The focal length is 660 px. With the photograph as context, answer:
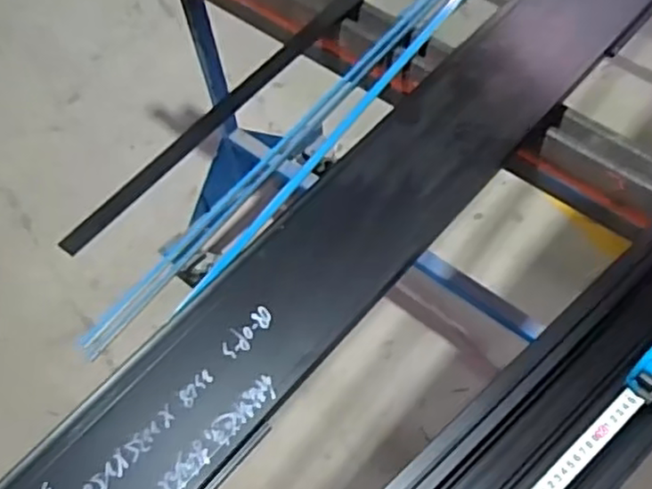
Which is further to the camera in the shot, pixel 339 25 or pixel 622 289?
pixel 339 25

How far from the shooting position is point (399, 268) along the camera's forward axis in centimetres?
78.8

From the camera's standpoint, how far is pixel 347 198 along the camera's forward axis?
33.21 inches

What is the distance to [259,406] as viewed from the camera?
69.6 cm

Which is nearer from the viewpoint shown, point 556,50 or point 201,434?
point 201,434

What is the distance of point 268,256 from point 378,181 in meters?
0.17

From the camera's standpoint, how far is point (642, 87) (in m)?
2.19

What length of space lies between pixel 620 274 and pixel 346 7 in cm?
62.7

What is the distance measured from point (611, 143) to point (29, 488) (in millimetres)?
840

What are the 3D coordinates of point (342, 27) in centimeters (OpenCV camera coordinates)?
(3.0, -34.0, 113.4)

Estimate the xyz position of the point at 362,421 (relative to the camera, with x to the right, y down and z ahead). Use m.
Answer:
(0.093, 0.455, 1.624)

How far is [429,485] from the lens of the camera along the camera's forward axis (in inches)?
25.07

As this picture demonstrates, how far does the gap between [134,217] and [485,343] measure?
995 mm

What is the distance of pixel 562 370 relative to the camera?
705 mm

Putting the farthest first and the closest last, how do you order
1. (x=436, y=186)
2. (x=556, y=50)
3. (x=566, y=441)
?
(x=556, y=50)
(x=436, y=186)
(x=566, y=441)

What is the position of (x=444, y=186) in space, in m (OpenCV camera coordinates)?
(0.149, -0.067, 0.832)

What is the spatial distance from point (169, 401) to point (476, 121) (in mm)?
526

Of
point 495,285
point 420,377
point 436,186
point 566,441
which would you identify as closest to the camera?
point 566,441

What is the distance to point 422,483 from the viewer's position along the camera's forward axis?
637 millimetres

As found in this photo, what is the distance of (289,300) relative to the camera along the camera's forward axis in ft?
2.53

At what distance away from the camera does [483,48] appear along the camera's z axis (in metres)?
1.02

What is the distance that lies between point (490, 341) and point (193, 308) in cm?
111.6

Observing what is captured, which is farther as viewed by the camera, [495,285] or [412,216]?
[495,285]
